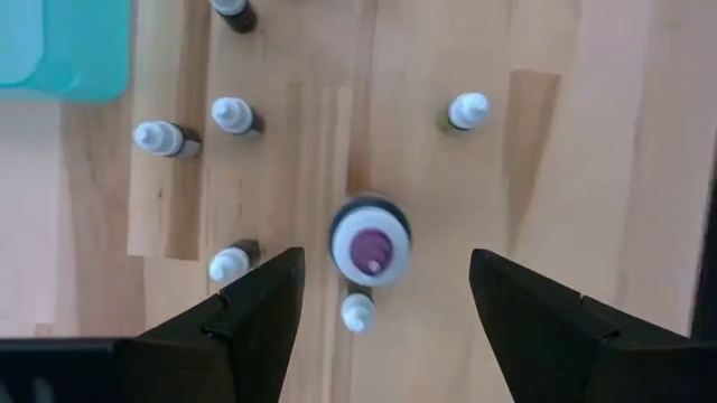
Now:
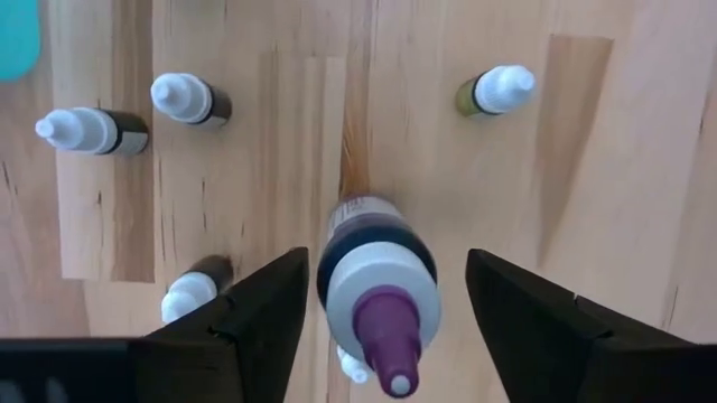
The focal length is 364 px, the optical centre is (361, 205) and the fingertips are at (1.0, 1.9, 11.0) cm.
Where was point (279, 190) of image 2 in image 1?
[299, 188]
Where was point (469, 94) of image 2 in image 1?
[445, 114]
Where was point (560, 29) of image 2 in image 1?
[519, 67]
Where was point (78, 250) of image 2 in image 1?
[142, 233]
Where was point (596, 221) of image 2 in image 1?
[554, 218]
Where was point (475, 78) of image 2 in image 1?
[448, 102]
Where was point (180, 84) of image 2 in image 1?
[234, 105]
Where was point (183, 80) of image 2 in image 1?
[235, 102]
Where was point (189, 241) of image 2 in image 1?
[227, 228]
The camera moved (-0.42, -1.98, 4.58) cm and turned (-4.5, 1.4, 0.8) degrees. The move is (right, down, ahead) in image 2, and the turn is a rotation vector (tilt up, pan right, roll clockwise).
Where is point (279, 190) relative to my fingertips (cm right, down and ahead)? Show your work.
In image 1: (299, 188)
Lens distortion: small
Corrected for the turn = (299, 188) rotated by (4.5, -1.4, -0.8) degrees = (289, 160)
Parallax in y = 160 - 190 = -30 px
Pixels from centre = 160 - 205 = -45 px
Depth = (focal length * move down - pixels from centre * move ahead) / parallax = (364 * (-1.98) - (-45) * 4.58) / (-30) = (-720.72 - (-206.1)) / (-30) = -514.62 / (-30) = 17.2 cm
Right of the camera = (x - centre x) * depth / focal length = (279 - 361) * 17.2 / 364 = -3.9 cm
Down from the camera = (y - centre y) * depth / focal length = (190 - 205) * 17.2 / 364 = -0.7 cm
From the fingertips = (right, down, depth) - fingertips = (-3.9, -0.7, 17.2) - (1.0, 1.9, 11.0) = (-4.9, -2.6, 6.2) cm
Between the fingers? no
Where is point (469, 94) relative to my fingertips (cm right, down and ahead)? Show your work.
In image 1: (445, 114)
Lens distortion: small
Corrected for the turn = (445, 114) rotated by (4.5, -1.4, -0.8) degrees = (436, 82)
Parallax in x = 436 - 469 = -33 px
Pixels from centre = 436 - 361 = 75 px
Depth = (focal length * move right - pixels from centre * move ahead) / parallax = (364 * (-0.42) - 75 * 4.58) / (-33) = (-152.88 - 343.5) / (-33) = -496.38 / (-33) = 15.0 cm
Right of the camera = (x - centre x) * depth / focal length = (469 - 361) * 15.0 / 364 = 4.5 cm
Down from the camera = (y - centre y) * depth / focal length = (94 - 205) * 15.0 / 364 = -4.6 cm
From the fingertips = (right, down, depth) - fingertips = (4.5, -4.6, 15.0) - (1.0, 1.9, 11.0) = (3.5, -6.5, 4.0) cm
Between the fingers? no
